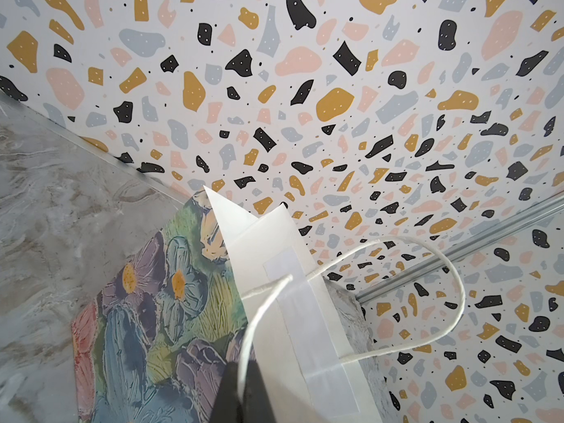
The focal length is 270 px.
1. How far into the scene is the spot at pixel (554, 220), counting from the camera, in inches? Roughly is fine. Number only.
31
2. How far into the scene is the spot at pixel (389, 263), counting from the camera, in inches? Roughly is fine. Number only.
35
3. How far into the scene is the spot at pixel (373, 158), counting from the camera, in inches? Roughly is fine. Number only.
24
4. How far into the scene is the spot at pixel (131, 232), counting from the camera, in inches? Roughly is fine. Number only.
17
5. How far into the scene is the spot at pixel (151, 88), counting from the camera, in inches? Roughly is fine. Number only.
16
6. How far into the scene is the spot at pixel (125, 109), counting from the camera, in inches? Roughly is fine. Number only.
17
